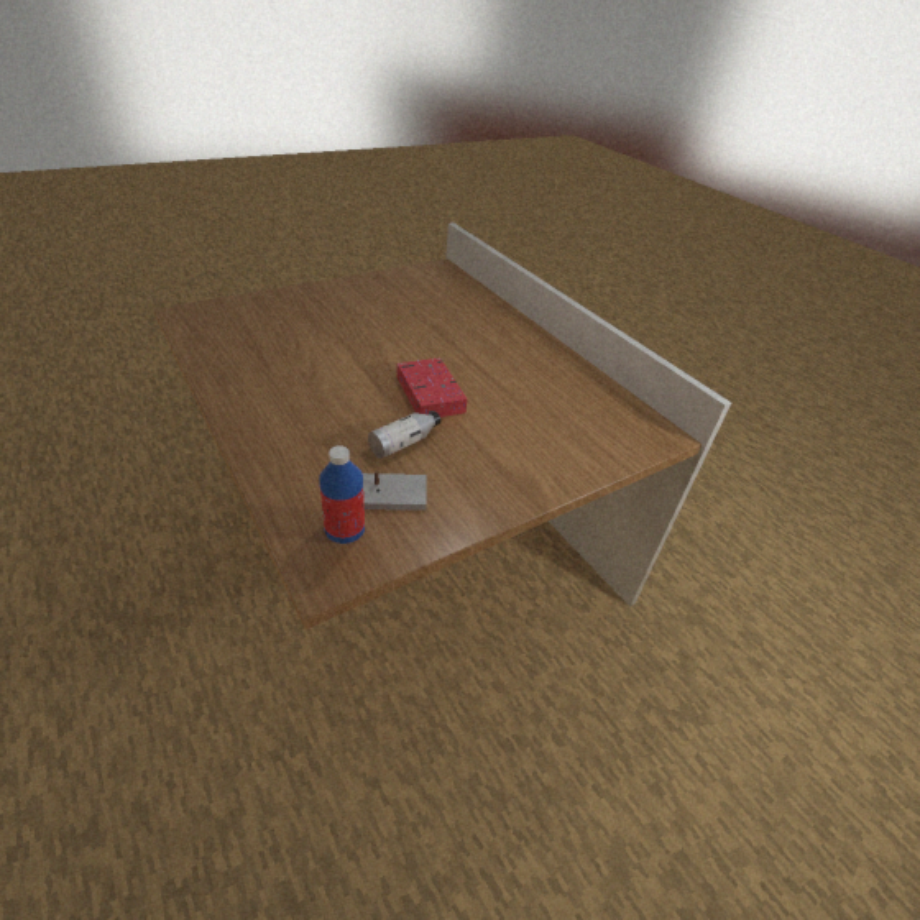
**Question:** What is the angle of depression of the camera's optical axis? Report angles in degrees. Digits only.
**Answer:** 41

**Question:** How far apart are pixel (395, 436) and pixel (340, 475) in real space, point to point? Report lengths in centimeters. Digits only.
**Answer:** 25.0

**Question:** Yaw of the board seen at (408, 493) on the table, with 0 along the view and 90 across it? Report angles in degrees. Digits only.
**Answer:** 83

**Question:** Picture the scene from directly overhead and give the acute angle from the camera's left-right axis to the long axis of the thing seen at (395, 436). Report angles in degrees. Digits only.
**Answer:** 41

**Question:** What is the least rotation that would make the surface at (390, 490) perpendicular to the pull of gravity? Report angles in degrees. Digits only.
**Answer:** 0

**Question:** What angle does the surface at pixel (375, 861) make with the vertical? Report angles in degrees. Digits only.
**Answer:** 90

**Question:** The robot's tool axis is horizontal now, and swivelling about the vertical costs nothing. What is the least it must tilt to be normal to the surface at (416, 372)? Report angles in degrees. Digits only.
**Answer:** 90

